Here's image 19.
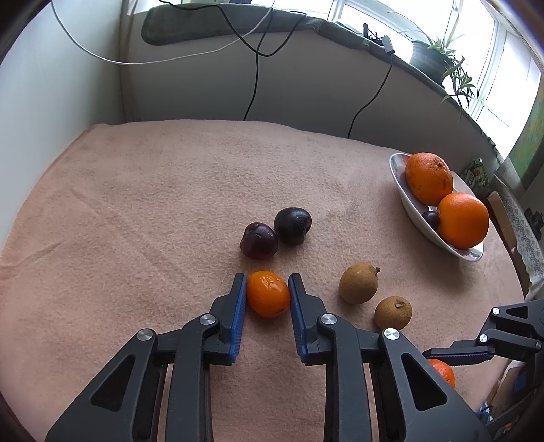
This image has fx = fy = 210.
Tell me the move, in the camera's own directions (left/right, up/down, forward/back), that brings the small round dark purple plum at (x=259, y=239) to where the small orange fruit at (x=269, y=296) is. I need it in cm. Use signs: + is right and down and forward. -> [0.6, 2.9, -2.3]
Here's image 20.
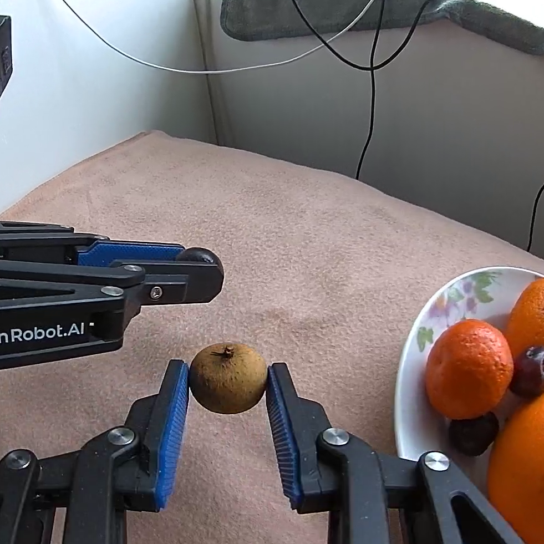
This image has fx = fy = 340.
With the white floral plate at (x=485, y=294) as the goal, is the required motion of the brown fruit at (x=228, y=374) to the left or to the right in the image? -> right
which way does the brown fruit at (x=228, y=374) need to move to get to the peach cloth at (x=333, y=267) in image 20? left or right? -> right
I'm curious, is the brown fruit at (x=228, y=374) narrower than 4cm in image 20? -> Yes.
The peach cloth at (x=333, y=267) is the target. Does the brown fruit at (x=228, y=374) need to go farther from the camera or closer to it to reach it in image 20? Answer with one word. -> farther
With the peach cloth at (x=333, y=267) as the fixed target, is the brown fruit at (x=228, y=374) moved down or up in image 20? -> up
